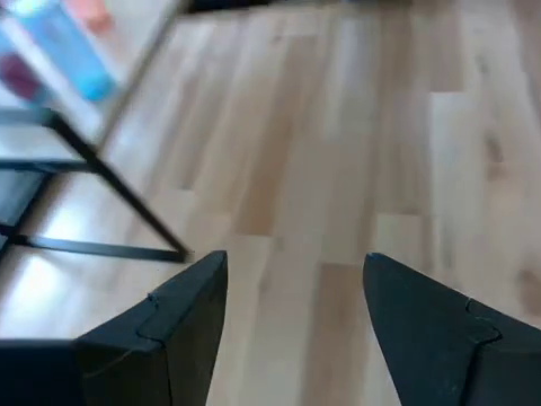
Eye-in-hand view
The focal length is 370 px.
(1) After going 9 centimetres forward, am I still short of the bottle at <47, 21>?
Solution: Yes.
(2) I need to center on the bottle at <47, 21>. Shift left or right?
Solution: Left.
